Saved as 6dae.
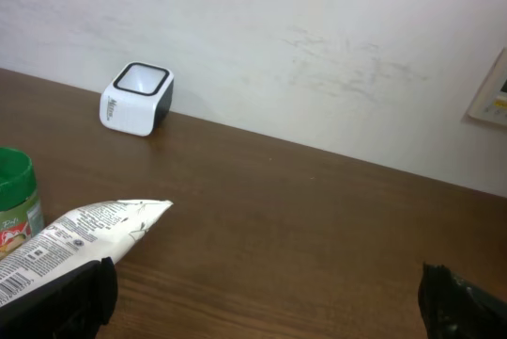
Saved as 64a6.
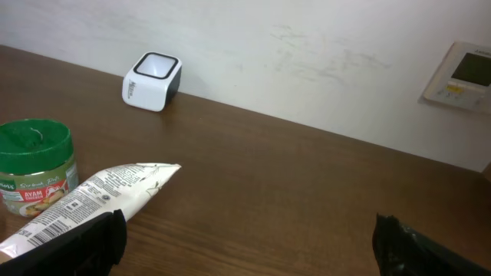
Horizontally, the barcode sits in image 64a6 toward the left.
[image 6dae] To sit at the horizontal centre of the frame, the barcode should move right.
